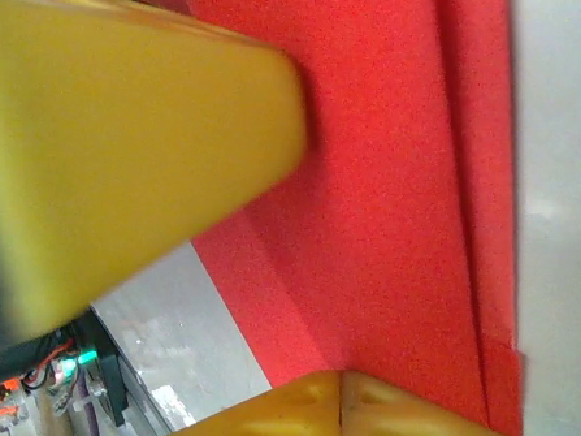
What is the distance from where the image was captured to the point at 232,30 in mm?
74

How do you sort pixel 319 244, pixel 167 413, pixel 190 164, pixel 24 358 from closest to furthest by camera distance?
pixel 190 164
pixel 319 244
pixel 167 413
pixel 24 358

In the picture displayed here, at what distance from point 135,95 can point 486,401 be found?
0.191 ft

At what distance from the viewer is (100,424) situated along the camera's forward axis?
1.451ft

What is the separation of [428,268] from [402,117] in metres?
0.020

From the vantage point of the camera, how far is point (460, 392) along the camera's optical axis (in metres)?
0.070

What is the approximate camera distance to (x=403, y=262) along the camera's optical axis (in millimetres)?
70

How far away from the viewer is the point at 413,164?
0.201 feet

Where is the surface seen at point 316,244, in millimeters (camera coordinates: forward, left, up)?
(86, -4, -4)

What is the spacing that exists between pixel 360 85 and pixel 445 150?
0.56 inches

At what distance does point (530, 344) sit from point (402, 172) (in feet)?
0.084

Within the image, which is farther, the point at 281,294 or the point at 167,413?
the point at 167,413

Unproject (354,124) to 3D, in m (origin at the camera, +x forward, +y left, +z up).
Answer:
(0.067, -0.008, 0.012)

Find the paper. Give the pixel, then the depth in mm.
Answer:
[364, 162], 68 mm

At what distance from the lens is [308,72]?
70mm

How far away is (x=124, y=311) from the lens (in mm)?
250

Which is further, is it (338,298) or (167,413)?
(167,413)

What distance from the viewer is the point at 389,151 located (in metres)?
0.064
